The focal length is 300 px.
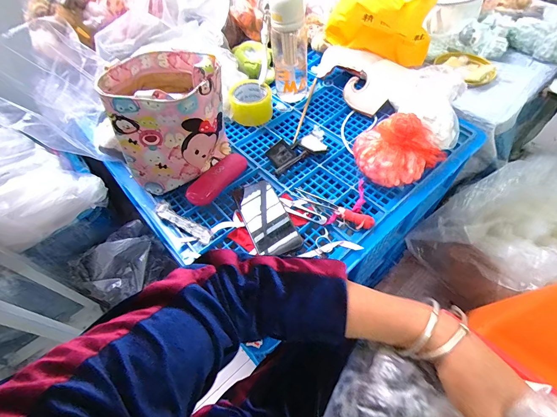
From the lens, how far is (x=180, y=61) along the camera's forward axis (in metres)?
0.547

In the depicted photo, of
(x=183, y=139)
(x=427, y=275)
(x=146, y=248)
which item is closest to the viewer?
(x=183, y=139)

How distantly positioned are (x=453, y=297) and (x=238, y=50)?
38.93 inches

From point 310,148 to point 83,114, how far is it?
47.1cm

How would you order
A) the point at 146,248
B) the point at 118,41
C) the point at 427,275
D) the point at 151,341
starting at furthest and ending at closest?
the point at 427,275, the point at 146,248, the point at 118,41, the point at 151,341

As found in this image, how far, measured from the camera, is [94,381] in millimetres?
192

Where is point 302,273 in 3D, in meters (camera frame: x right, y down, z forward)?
(0.026, 0.069, 0.317)

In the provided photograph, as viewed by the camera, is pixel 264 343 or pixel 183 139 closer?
pixel 264 343

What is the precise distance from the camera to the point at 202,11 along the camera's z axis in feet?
2.286

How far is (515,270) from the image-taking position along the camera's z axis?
0.664 meters

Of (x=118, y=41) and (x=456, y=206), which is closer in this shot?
(x=118, y=41)

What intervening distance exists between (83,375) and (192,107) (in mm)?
392

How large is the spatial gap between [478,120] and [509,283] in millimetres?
372

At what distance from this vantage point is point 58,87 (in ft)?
1.598

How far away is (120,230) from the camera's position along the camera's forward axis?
0.856 m

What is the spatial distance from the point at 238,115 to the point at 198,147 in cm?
19.3

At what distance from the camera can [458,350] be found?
0.859ft

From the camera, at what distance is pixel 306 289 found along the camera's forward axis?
31.0 centimetres

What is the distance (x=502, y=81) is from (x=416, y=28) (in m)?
0.268

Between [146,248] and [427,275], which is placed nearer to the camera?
[146,248]

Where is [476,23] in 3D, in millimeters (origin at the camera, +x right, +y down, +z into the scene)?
(517, -486, 776)

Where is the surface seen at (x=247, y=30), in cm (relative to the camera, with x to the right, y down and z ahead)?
(-8.4, -49.1, 81.5)

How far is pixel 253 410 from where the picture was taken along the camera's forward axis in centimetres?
45.2
